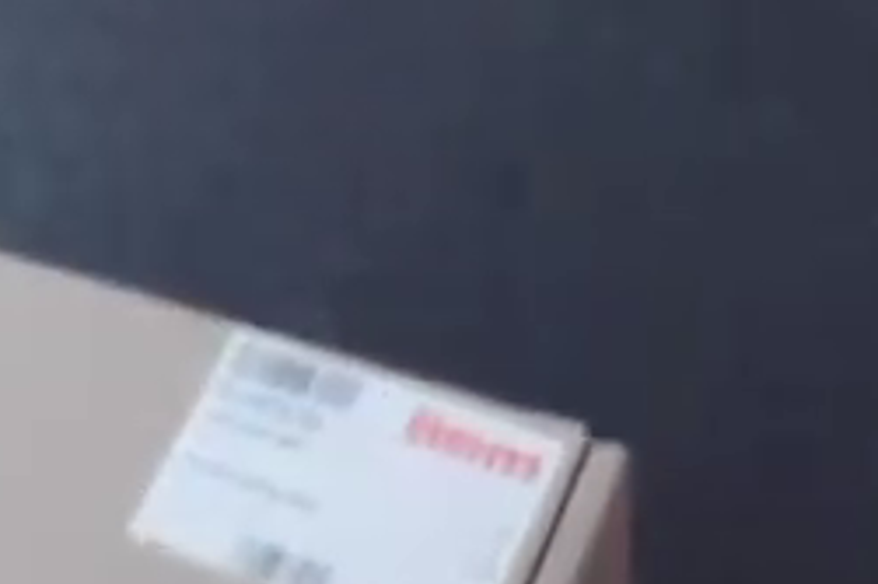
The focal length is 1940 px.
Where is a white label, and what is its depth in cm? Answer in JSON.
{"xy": [351, 487], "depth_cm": 34.2}
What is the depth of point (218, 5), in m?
0.524
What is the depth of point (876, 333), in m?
0.444
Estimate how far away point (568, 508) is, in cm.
33.6
